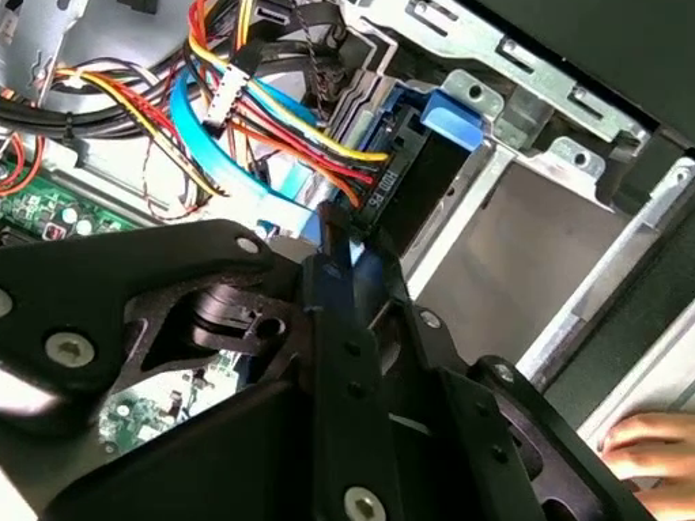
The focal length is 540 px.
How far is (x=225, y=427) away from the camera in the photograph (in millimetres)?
76

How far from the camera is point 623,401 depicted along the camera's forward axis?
1.263ft

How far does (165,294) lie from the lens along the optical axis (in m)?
0.090

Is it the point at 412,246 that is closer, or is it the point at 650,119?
the point at 650,119

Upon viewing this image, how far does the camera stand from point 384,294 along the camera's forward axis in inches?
5.16

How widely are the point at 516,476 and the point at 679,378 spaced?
363mm

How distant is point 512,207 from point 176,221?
180mm

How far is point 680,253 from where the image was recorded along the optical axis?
0.494ft

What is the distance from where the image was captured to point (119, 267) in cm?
8.5

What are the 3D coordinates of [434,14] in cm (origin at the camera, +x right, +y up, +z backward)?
(2.0, 5.8, -13.0)

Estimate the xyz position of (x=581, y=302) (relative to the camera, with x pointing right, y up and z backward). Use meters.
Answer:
(0.068, -0.012, -0.160)

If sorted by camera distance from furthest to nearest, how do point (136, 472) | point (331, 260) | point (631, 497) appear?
point (331, 260)
point (631, 497)
point (136, 472)

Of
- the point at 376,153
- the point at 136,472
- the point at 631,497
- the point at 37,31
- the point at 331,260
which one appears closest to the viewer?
the point at 136,472

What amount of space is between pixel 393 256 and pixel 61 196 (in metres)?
0.222

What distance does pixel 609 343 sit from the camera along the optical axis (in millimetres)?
159

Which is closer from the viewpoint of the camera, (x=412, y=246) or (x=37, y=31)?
(x=412, y=246)

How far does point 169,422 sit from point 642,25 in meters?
0.325

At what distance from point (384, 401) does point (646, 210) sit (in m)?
0.108

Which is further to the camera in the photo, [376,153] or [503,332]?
[503,332]

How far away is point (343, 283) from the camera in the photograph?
11.6 cm

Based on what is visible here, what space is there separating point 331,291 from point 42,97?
0.189m

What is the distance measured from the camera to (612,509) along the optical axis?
8.9 centimetres

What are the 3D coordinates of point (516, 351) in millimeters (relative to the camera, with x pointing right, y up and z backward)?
(65, -35, -210)
